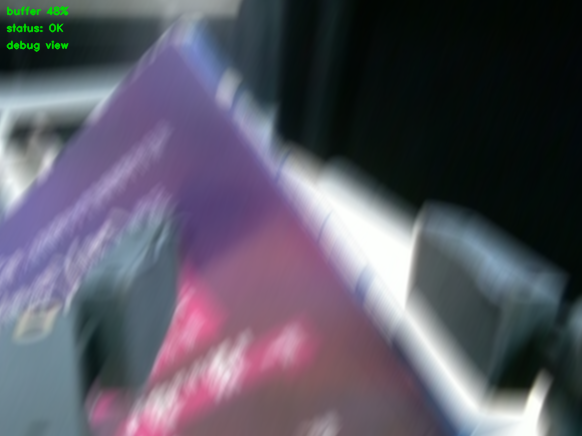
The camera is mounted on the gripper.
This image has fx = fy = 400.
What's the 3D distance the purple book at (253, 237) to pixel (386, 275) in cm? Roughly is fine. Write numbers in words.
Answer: thirty-seven centimetres
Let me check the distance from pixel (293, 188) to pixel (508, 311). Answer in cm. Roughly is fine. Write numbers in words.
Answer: six centimetres
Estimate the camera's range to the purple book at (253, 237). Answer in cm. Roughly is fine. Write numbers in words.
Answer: eight centimetres
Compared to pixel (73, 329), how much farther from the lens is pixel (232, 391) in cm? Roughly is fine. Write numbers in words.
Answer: three centimetres
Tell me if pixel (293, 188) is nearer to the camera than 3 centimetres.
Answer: no
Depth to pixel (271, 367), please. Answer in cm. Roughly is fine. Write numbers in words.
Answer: nine centimetres
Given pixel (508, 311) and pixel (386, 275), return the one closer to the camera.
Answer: pixel (508, 311)
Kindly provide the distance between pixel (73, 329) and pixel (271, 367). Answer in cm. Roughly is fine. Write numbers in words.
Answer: four centimetres
